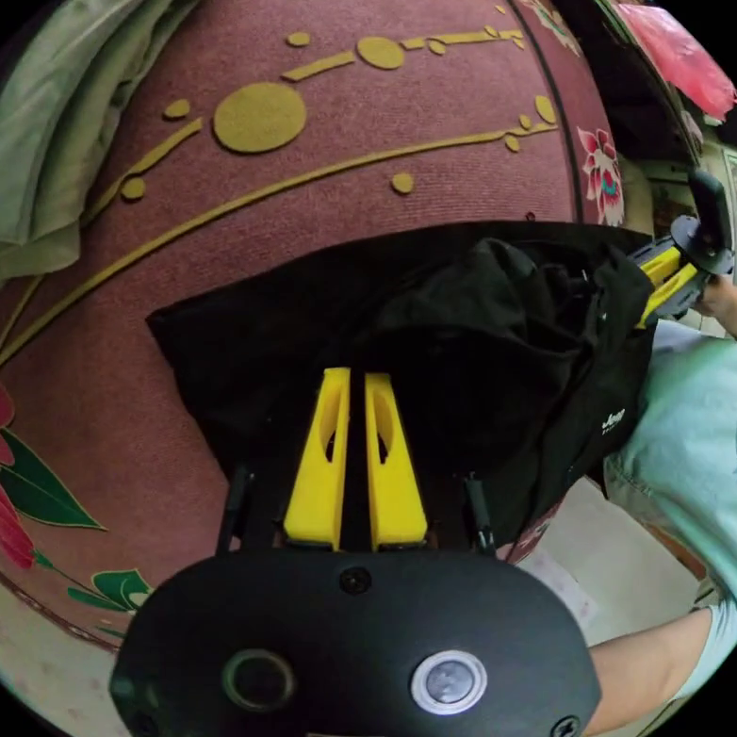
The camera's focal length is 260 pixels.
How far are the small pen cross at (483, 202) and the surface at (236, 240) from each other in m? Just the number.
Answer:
not in view
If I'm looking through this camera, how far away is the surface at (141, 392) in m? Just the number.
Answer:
0.154
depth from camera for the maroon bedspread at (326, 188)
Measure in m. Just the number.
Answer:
0.148
